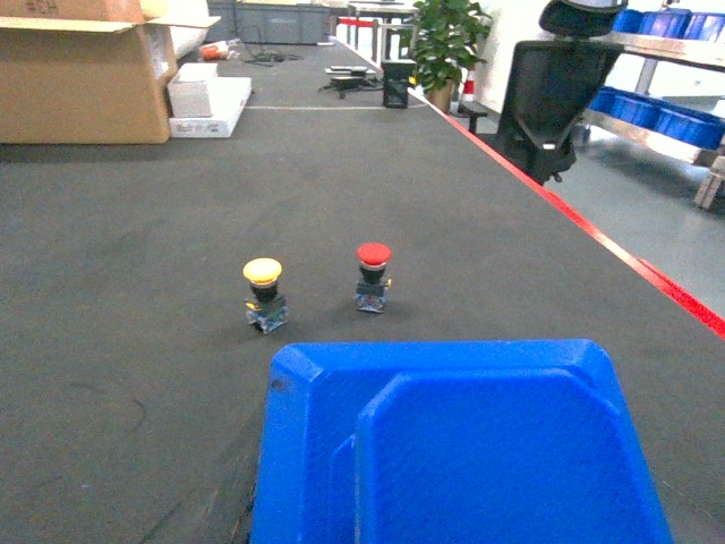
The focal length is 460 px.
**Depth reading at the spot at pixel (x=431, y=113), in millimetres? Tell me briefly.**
It's roughly 1407 mm from the lens.

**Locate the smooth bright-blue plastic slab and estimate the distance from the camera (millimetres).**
(x=453, y=453), 64 mm

